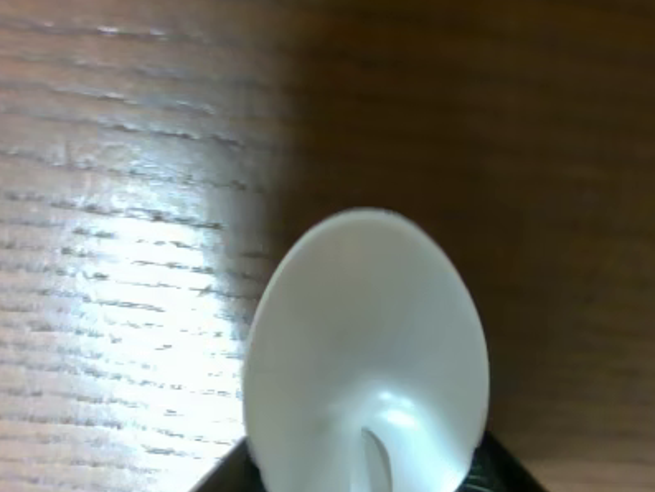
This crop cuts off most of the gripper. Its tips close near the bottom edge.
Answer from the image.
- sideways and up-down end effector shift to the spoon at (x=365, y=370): 0.2 centimetres right; 2.6 centimetres up.
